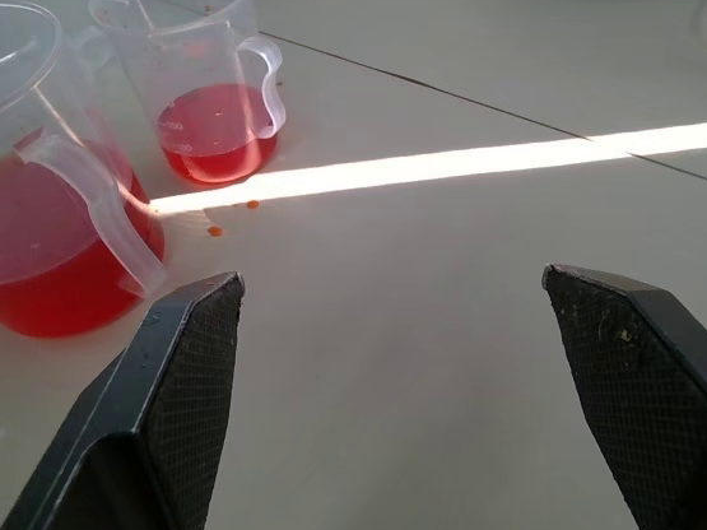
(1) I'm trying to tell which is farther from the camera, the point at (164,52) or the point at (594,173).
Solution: point at (594,173)
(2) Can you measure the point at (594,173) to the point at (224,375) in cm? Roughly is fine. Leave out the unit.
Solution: 24
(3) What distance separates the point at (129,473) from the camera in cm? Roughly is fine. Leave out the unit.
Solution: 6
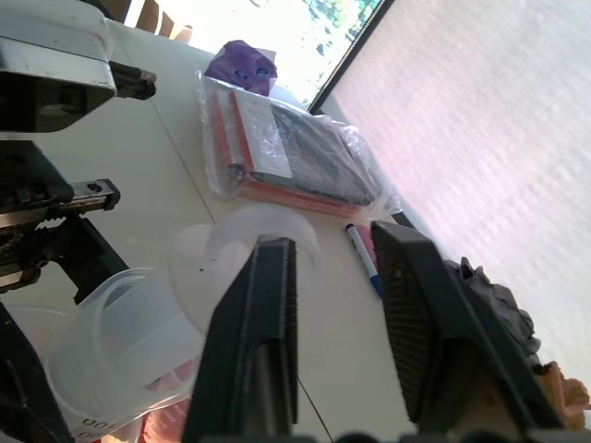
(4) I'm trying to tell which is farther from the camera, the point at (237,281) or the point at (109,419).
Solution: point at (109,419)
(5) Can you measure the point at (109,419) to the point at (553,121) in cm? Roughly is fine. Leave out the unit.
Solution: 83
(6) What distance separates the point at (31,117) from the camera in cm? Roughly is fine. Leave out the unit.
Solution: 11
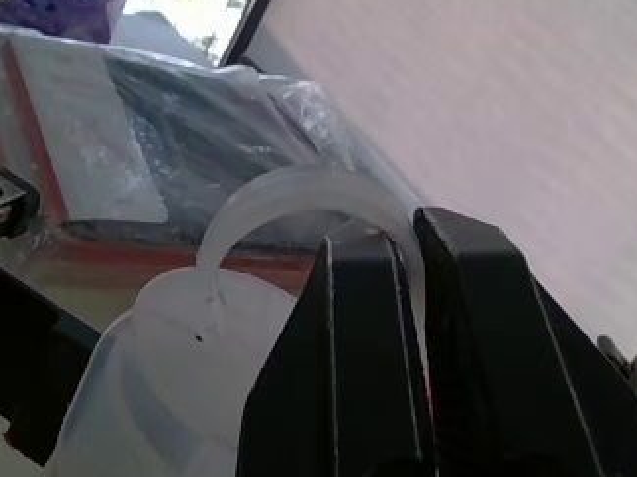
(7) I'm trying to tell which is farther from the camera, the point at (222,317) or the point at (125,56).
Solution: point at (125,56)
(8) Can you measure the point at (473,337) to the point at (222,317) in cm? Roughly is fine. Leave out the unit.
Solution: 6
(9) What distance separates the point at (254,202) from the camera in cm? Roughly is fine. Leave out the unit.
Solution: 11
